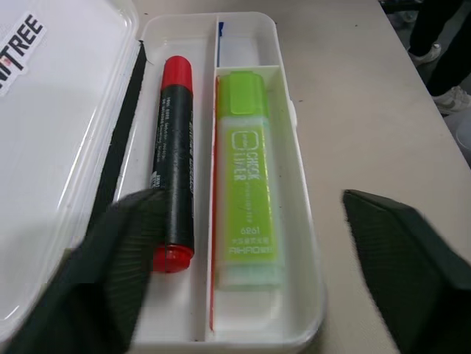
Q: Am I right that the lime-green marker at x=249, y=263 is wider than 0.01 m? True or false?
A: True.
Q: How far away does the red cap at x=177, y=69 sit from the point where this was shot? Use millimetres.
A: 163 mm.
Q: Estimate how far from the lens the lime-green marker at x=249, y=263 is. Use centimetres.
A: 10.3 cm.
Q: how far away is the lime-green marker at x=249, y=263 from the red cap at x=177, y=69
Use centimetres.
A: 11.5 cm.
